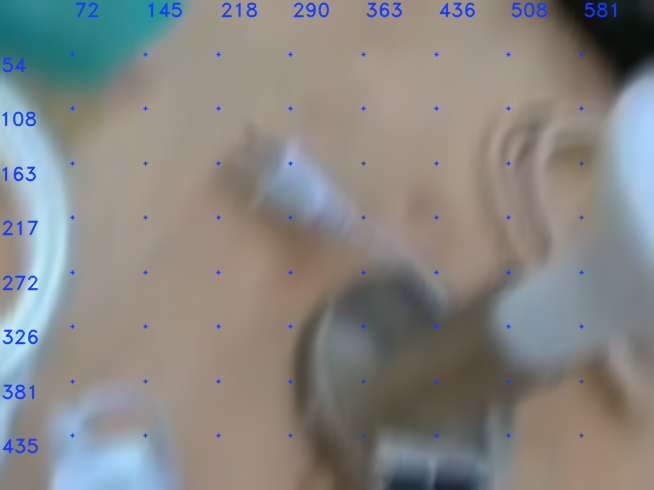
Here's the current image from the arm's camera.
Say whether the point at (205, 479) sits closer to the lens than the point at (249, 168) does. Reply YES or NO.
YES
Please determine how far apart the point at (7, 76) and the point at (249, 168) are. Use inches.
3.8
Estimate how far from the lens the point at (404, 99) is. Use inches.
18.0
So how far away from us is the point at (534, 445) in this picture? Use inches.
15.8
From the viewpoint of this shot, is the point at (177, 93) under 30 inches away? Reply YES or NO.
YES
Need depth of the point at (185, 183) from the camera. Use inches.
14.1
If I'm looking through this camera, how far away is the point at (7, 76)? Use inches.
13.2
